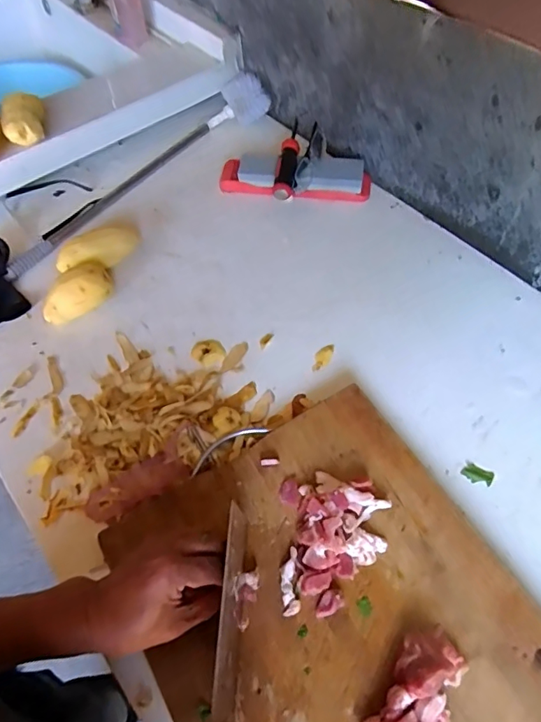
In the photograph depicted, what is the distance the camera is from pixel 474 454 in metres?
0.564

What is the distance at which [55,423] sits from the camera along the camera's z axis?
0.598 m

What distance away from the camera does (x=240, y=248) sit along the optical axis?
0.725 meters

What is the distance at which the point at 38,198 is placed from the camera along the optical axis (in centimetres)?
81.2

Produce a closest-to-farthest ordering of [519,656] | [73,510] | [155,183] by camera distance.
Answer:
[519,656], [73,510], [155,183]

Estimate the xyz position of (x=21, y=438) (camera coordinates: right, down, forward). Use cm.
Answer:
(-29.9, 9.3, 58.8)

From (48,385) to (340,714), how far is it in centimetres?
48.9

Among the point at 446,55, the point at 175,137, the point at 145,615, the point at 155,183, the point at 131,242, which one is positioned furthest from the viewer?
the point at 175,137

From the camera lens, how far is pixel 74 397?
614 millimetres

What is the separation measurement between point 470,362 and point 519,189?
22.9cm

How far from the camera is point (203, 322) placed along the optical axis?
2.204ft

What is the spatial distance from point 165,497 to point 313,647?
20.6cm

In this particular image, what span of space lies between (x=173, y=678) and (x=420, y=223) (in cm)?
68.1

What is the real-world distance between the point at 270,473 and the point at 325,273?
31.8cm

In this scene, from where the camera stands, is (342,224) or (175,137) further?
(175,137)

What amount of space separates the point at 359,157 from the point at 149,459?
577 mm

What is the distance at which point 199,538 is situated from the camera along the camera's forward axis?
43.7cm

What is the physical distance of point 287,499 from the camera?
20.32 inches

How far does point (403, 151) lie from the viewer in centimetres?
73.9

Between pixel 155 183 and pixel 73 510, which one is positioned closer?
pixel 73 510

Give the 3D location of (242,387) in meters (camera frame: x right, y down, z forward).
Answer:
(-0.035, 0.033, 0.613)

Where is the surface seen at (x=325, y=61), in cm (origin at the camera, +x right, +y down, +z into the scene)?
(8.4, -45.7, 74.9)

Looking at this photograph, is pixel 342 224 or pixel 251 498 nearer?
pixel 251 498
